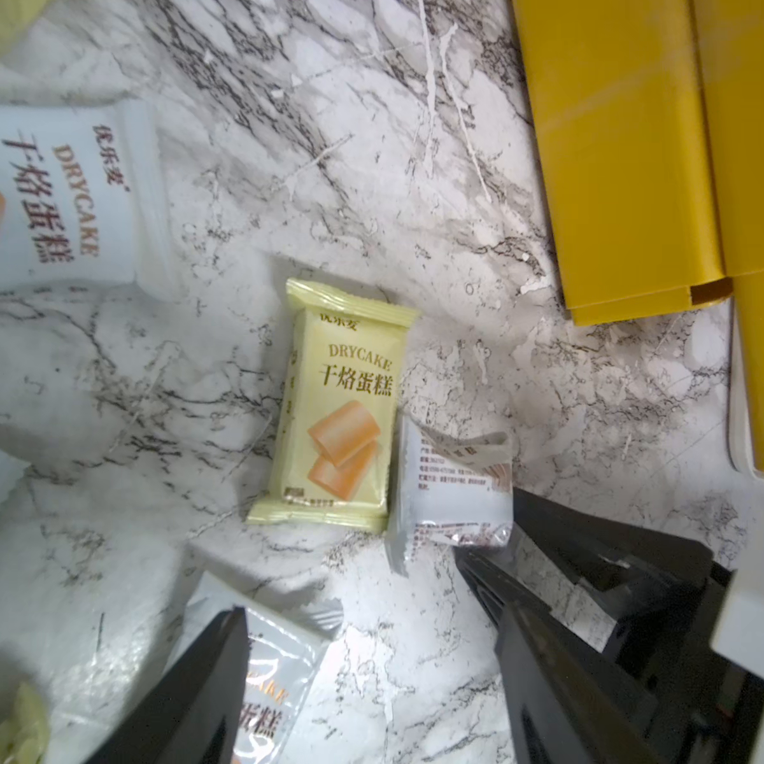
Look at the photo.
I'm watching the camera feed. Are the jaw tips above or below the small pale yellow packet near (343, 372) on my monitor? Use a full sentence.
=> The jaw tips appear below the small pale yellow packet near (343, 372) in the picture.
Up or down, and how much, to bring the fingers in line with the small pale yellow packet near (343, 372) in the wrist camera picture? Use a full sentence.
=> In the end effector's frame, the small pale yellow packet near (343, 372)'s up/down displacement from the approach line is 2.6 cm up.
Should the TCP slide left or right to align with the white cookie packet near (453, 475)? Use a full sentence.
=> To reach the white cookie packet near (453, 475), the hand has to go right.
